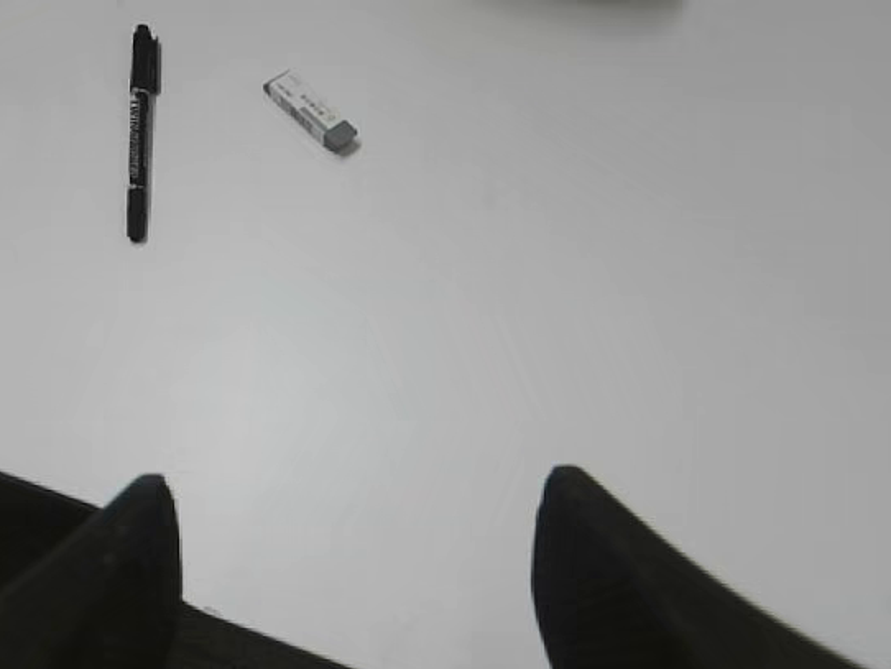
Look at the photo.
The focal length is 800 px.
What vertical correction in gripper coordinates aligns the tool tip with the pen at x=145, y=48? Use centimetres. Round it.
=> up: 5 cm
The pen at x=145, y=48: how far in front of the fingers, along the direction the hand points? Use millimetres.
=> approx. 374 mm
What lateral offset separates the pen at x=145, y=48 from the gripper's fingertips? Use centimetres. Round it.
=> left: 11 cm
